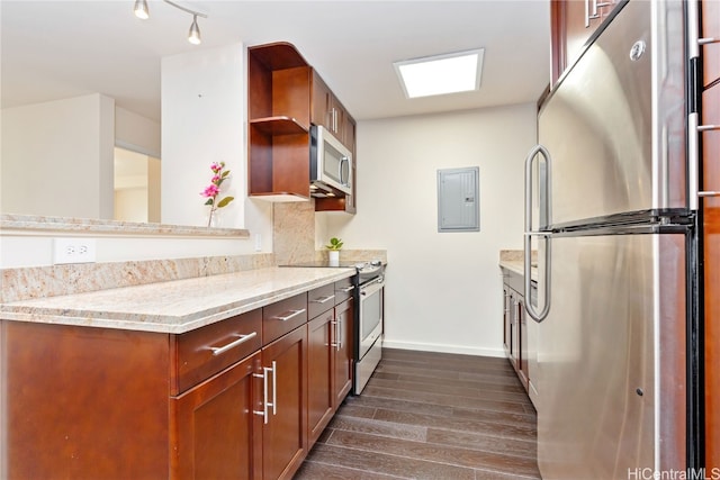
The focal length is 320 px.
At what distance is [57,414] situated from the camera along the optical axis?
889mm

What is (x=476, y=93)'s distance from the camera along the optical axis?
281 centimetres

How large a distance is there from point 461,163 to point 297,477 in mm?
2869

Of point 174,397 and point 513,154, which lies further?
point 513,154

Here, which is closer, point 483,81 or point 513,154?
point 483,81

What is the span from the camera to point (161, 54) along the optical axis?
2223mm

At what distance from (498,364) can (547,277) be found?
73.3 inches

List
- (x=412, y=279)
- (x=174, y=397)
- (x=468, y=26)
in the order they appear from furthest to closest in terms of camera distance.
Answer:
1. (x=412, y=279)
2. (x=468, y=26)
3. (x=174, y=397)

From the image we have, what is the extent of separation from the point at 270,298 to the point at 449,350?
2.54 metres

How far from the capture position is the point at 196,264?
1687 millimetres

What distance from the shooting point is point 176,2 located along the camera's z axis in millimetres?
1695

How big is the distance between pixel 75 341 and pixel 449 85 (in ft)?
9.40

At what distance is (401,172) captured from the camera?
3.38 m

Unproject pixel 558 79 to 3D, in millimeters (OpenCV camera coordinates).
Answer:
(798, -646, 1278)

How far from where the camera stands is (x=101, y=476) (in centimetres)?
86

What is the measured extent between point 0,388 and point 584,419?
5.82 feet

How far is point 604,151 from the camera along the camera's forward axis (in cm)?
88

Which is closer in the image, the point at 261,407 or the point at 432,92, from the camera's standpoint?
the point at 261,407

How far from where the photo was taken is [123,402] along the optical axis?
2.73 feet

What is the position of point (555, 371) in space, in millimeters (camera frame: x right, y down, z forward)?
(775, 523, 1264)

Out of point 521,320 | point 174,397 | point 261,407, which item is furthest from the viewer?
point 521,320

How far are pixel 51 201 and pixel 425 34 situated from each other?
143 inches

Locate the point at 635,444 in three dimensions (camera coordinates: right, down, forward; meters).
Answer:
(0.66, 0.49, 0.76)
